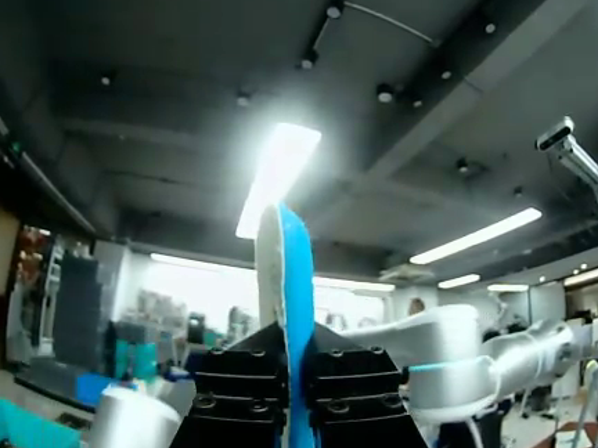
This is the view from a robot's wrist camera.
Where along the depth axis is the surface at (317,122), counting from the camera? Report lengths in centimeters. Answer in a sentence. It's roughly 244 cm from the lens.
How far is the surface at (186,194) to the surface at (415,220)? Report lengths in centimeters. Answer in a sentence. It comes to 310 cm.
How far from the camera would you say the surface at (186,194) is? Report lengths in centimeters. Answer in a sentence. The depth is 372 cm.
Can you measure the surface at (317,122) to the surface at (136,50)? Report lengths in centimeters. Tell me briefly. roughly 167 cm
